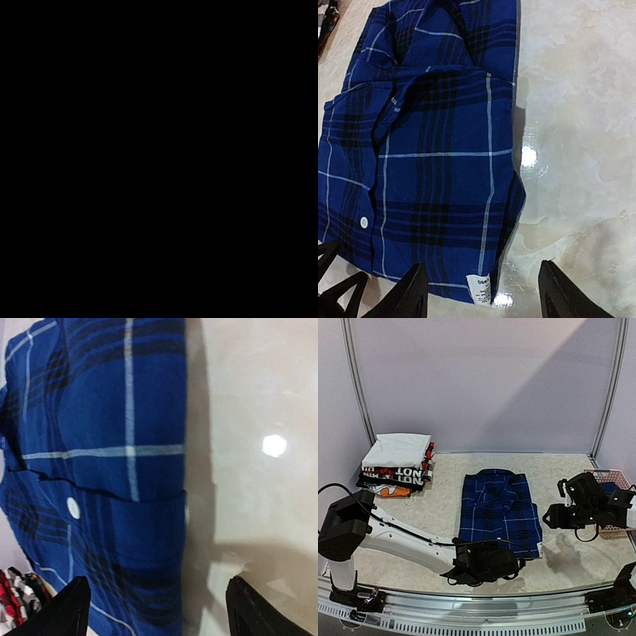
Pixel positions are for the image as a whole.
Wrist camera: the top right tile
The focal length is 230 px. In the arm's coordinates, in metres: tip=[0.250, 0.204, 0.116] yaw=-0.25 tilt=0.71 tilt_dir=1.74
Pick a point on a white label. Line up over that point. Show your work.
White label: at (479, 289)
Spot straight below the gripper: (522, 239)
Offset right in the image: about -0.032 m
Offset up in the image: about -0.041 m
Image right, in the arm's axes = (cos(yaw), sin(yaw)) = (cos(-0.25), sin(-0.25)) = (0.969, -0.247)
Image up, in the arm's axes = (-sin(yaw), cos(yaw)) = (0.247, 0.969)
Move = offset right * image right + offset up * image up = -0.032 * (0.969, -0.247) + (-0.041) * (0.247, 0.969) = (-0.041, -0.032) m
Goal = tip + move = (0.250, 0.204) + (-0.041, -0.032) = (0.209, 0.172) m
Length of the move = sqrt((-0.041)^2 + (-0.032)^2) = 0.052 m
Lined up before the move (within 0.02 m)? 0.052 >= 0.02, so no
